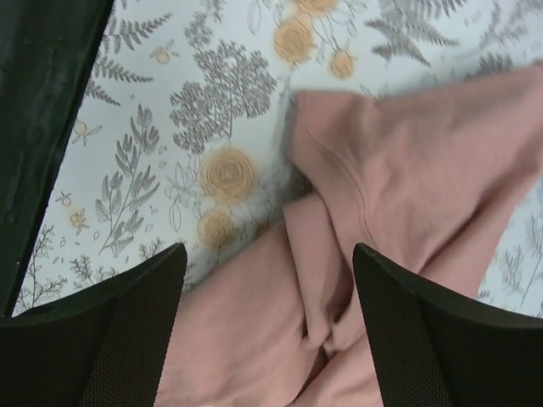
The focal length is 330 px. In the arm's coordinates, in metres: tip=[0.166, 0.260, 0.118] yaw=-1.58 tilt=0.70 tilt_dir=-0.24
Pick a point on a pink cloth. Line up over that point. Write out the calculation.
Pink cloth: at (421, 175)
Spot straight below the gripper: (243, 205)
Error right in the image ≈ 0.106 m
Error up in the image ≈ 0.027 m
Image right, in the arm's axes = (cos(yaw), sin(yaw)) = (cos(-1.58), sin(-1.58)) = (-0.009, -1.000)
Image up, in the arm's axes = (-sin(yaw), cos(yaw)) = (1.000, -0.009)
Move = error right · image right + error up · image up = 0.106 · (-0.009, -1.000) + 0.027 · (1.000, -0.009) = (0.026, -0.106) m
New position = tip + move = (0.166, 0.260) + (0.026, -0.106) = (0.192, 0.154) m
Length of the move = √(0.026² + (-0.106)²) = 0.109 m
Lined up before moving (within 0.02 m)? 0.109 ≥ 0.02, so no
